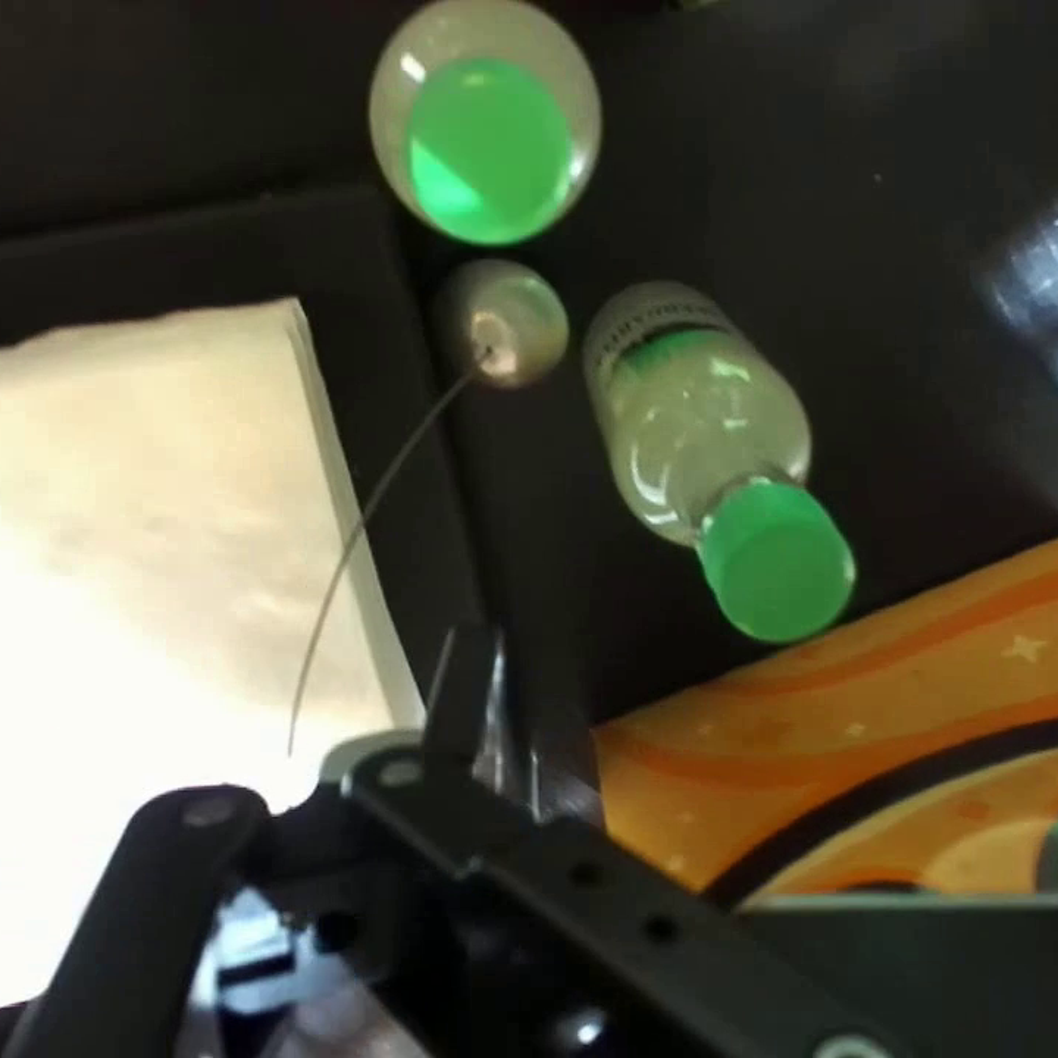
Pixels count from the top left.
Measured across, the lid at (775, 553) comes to 2.5 centimeters.
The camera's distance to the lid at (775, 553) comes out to 19.6 centimeters.
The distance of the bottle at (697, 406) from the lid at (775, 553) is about 6.0 centimeters.
